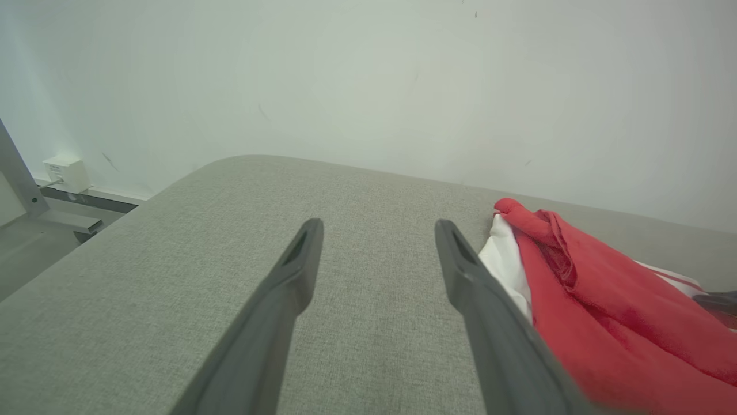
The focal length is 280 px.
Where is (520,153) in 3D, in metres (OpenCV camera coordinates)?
(0.317, -0.138, 0.564)

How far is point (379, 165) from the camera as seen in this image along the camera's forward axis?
0.621 m

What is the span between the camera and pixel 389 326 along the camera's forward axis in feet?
0.671

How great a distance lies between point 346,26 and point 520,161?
0.436 metres

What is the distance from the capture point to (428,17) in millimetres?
473

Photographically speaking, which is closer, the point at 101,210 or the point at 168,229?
the point at 168,229

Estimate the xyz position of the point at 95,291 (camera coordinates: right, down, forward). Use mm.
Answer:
(-222, 59, 213)

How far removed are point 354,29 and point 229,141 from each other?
1.221 feet

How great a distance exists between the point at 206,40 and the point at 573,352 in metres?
0.740

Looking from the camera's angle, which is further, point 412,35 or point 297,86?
point 297,86

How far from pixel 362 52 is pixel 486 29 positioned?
0.224 metres

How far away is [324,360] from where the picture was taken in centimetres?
18.2

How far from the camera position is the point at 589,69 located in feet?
1.553

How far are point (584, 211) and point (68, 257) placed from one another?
25.00 inches

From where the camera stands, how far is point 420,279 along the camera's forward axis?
0.242 metres

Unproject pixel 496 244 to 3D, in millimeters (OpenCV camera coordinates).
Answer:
(127, 25, 269)

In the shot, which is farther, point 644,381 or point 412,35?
point 412,35

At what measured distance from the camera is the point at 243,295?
8.51 inches

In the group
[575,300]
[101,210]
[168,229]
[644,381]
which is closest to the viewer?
[644,381]

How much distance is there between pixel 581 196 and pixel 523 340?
688 millimetres

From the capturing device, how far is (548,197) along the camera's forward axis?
23.67 inches

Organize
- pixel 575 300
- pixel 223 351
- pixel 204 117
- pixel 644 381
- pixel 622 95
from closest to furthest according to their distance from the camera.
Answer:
1. pixel 223 351
2. pixel 644 381
3. pixel 575 300
4. pixel 622 95
5. pixel 204 117

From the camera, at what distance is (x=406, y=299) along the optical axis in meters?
0.224
